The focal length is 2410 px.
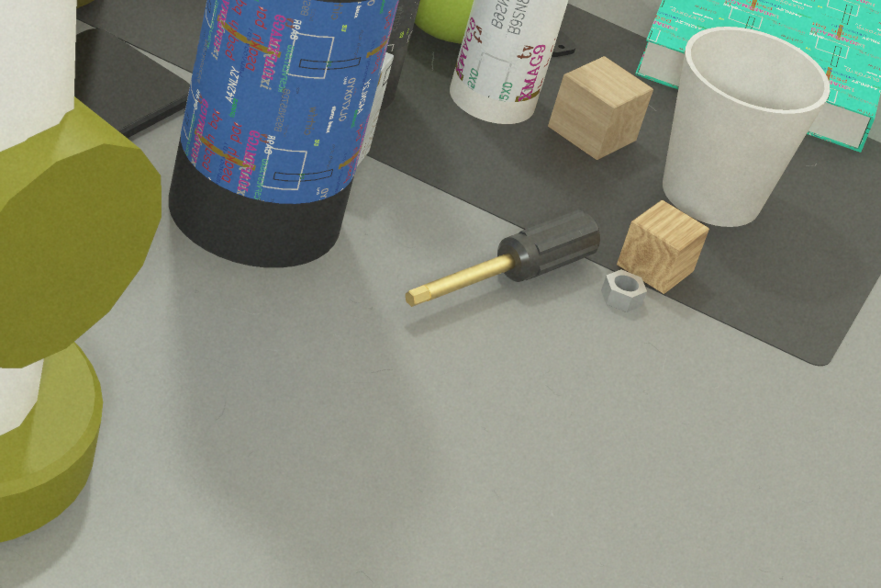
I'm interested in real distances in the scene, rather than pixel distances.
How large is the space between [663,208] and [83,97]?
304 millimetres

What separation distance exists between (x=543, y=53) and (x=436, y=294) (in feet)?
0.643

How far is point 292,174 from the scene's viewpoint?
114.8 cm

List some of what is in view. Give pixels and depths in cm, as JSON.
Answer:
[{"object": "nut", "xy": [623, 290], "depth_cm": 121.7}, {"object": "cube", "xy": [600, 107], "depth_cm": 130.5}]

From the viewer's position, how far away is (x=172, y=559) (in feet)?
3.328

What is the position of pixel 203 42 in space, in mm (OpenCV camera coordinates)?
(-112, -118, 1139)

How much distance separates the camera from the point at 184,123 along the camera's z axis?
1.174 metres

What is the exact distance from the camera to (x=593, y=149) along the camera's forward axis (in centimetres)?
131.9

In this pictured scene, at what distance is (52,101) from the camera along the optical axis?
897 millimetres

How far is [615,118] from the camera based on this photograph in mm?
1308

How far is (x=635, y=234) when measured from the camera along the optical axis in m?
1.233

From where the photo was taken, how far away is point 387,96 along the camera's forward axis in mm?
1308

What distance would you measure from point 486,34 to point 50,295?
16.80 inches

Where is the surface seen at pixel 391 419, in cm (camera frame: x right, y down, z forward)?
(-2.3, 5.8, 111.6)

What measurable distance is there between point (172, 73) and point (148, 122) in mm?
46

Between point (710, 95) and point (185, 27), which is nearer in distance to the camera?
point (710, 95)

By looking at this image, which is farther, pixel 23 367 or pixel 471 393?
pixel 471 393

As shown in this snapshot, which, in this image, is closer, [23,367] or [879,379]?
[23,367]
